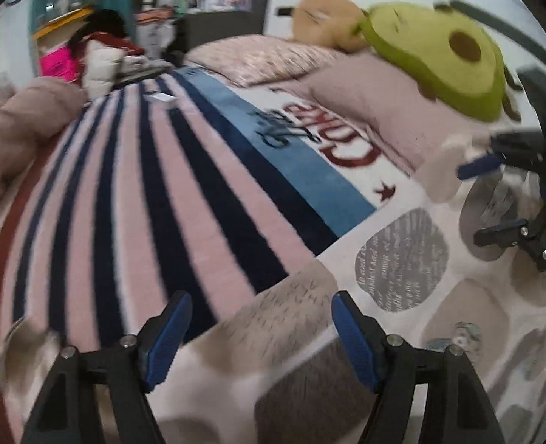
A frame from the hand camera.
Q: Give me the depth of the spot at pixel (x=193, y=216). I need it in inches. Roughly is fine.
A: 9 in
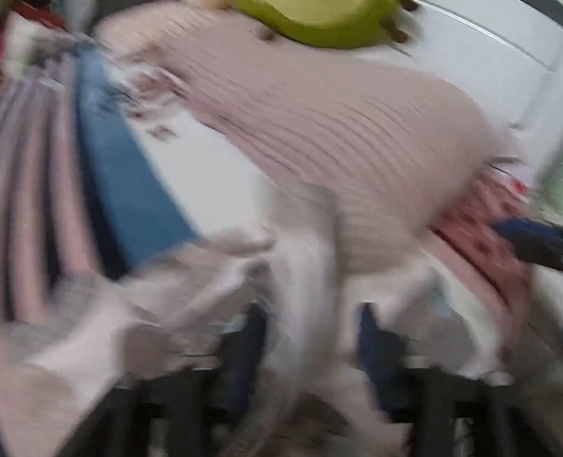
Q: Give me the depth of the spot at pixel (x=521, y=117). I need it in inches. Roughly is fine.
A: 14 in
